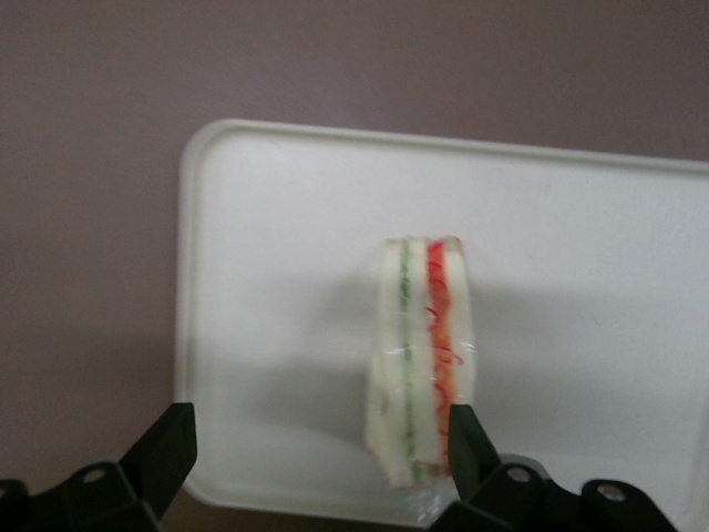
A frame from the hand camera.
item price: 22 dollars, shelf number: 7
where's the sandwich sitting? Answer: on the white tray
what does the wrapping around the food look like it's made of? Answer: clear plastic
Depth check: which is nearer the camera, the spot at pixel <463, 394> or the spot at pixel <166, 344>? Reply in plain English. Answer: The spot at pixel <463, 394> is the nearer one.
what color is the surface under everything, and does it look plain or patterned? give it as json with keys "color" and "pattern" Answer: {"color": "brown", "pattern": "plain"}
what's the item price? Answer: the item price is 22 dollars.
